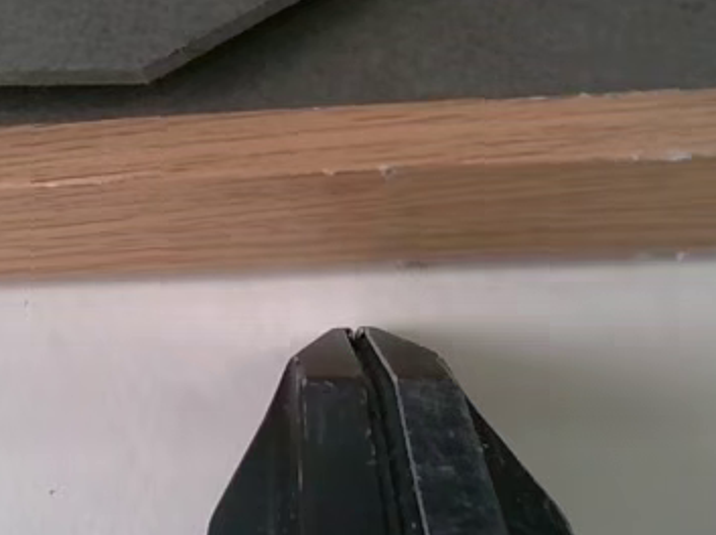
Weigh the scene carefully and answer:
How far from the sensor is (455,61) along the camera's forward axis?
105 mm

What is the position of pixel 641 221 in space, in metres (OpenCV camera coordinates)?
(0.034, -0.005, 0.101)

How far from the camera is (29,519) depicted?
0.339 feet

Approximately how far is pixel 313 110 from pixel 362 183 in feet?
0.039

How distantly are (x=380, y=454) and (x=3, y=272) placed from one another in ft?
0.233

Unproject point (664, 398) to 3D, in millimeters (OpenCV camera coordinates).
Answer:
(40, 17, 106)

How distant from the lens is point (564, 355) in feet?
0.353

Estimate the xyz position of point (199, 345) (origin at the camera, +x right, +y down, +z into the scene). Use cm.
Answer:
(-2.2, 1.1, 11.2)

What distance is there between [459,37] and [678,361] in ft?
0.168

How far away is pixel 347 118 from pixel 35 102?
0.146ft

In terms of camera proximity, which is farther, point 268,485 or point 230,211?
point 230,211

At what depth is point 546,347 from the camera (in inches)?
4.26

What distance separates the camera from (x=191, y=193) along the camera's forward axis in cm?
9.9

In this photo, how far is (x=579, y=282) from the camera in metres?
0.111

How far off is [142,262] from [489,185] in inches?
1.91

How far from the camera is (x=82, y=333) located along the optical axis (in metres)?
0.114

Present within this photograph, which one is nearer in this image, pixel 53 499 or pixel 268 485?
pixel 268 485

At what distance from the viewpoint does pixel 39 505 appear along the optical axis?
10.4cm

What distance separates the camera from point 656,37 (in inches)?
4.12

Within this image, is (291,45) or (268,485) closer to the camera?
(268,485)

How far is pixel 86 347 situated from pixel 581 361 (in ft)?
0.226
